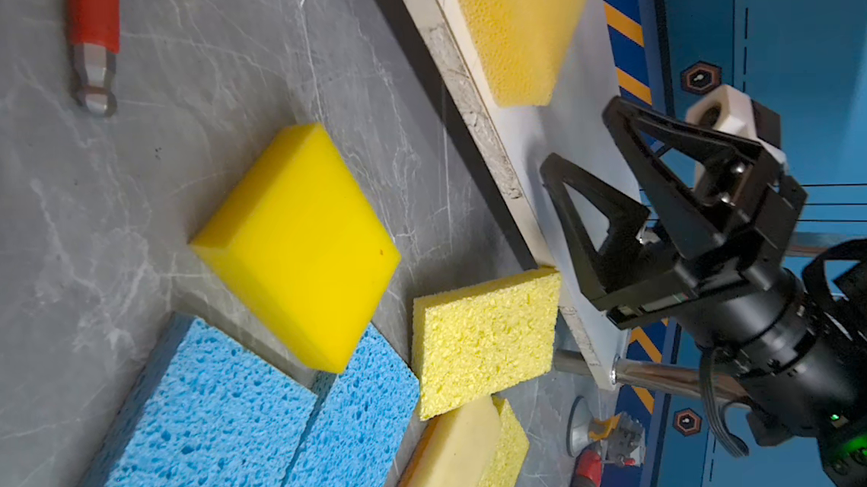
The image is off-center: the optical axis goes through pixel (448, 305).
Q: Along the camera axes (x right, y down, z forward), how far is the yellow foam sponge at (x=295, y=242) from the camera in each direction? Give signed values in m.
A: (-0.057, -0.023, 0.214)
